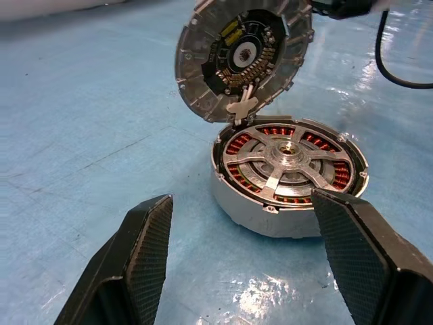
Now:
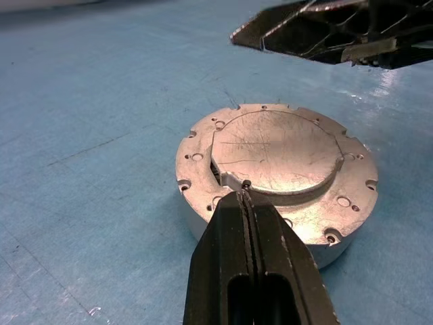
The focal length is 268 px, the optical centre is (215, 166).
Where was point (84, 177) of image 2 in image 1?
[119, 176]
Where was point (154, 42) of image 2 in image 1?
[155, 49]
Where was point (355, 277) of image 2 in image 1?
hidden
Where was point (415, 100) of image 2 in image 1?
[393, 93]
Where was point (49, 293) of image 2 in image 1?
hidden
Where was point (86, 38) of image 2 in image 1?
[91, 47]
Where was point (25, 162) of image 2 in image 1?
[64, 166]
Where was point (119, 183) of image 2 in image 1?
[150, 179]
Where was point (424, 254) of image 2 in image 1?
[404, 221]
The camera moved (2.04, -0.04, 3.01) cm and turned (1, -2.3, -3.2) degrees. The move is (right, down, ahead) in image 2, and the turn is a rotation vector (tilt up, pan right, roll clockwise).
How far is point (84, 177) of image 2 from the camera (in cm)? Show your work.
In image 1: (119, 176)
Lens distortion: small
Without the rotation = (119, 176) rotated by (-1, 2.3, 3.2) degrees = (130, 176)
Parallax in x = 130 − 84 = 46 px
Pixels from centre = 130 − 215 = -85 px
Depth = (focal length × move right − pixels from centre × move ahead) / parallax = (268 × 2.04 − (-85) × 3.01) / 46 = (546.72 − (-255.85)) / 46 = 802.57 / 46 = 17.4 cm
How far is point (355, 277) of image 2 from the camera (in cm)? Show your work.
In image 1: hidden, so can't triangulate
Depth ≈ 12.5 cm
